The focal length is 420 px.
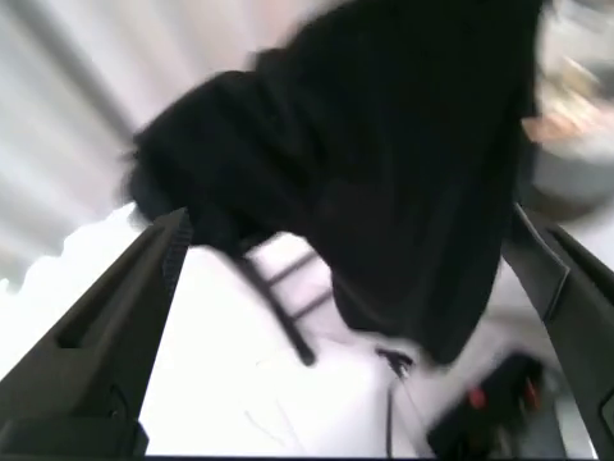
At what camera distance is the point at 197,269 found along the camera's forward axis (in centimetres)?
135.4

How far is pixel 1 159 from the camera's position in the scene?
3.689 ft

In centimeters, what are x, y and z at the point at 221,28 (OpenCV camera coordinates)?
(-25.2, -60.2, 123.7)

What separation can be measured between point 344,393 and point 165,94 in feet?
3.347

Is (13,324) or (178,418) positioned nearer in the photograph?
(178,418)

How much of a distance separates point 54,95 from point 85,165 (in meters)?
0.249

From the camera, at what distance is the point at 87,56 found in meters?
1.080

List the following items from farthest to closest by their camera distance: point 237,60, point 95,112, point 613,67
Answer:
point 237,60 → point 95,112 → point 613,67

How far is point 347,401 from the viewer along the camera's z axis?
1.074m

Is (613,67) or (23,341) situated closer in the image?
(613,67)

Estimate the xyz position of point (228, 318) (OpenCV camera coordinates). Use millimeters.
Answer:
(-235, 265, 1255)

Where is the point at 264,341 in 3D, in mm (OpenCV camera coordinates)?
(-122, 320, 1200)

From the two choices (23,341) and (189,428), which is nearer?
(189,428)

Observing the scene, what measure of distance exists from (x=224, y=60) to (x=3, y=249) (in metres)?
0.927

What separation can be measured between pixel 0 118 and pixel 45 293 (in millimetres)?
635

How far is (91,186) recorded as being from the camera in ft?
4.449

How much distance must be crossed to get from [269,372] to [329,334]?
0.196m

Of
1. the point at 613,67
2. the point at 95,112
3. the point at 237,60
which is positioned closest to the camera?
the point at 613,67

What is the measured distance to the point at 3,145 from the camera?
3.617ft

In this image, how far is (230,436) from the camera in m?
1.098

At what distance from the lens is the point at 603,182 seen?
3.178 ft

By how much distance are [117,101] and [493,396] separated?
1.223 m

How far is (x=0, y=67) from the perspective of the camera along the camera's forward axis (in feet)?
3.200
